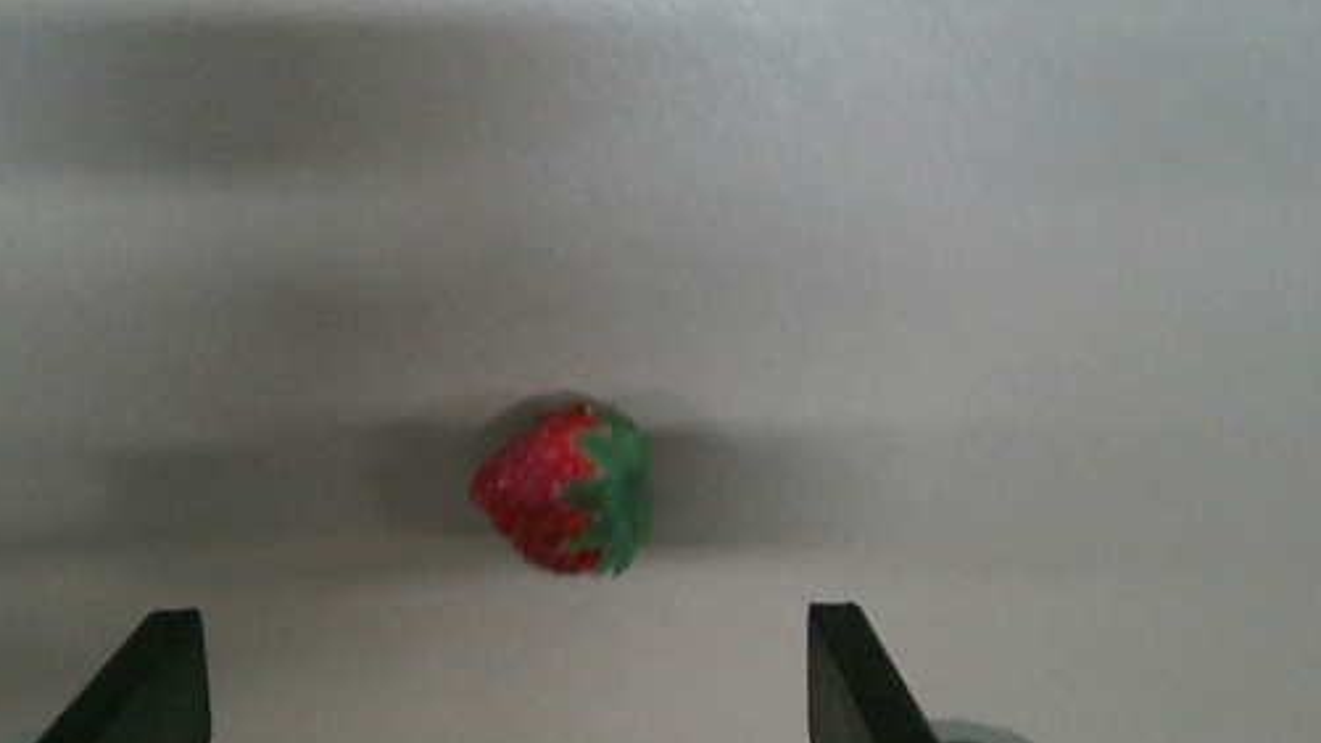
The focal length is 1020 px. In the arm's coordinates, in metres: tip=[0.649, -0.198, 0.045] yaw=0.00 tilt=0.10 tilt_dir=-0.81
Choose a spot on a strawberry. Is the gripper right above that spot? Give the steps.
Strawberry: pixel (565, 491)
Going straight down, the gripper lands at: (506, 533)
Error right in the image ≈ 0.011 m
Error up in the image ≈ 0.009 m
Image right, in the arm's axes = (cos(yaw), sin(yaw)) = (cos(0.00), sin(0.00)) = (1.000, 0.000)
Image up, in the arm's axes = (-sin(yaw), cos(yaw)) = (0.000, 1.000)
Move = error right × image right + error up × image up = 0.011 × (1.000, 0.000) + 0.009 × (0.000, 1.000) = (0.011, 0.009) m
New position = tip + move = (0.649, -0.198) + (0.011, 0.009) = (0.660, -0.189) m
Length of the move = √(0.011² + 0.009²) = 0.014 m
Lined up (within 0.02 m)? 0.014 < 0.02, so yes
